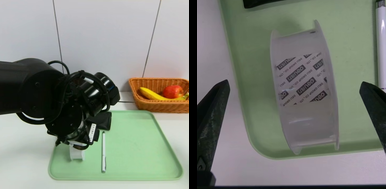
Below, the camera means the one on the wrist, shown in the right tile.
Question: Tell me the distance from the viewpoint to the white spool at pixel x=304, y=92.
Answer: About 108 millimeters

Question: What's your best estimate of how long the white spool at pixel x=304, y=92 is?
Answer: About 83 millimeters

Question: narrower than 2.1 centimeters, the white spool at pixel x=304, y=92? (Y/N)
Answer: N

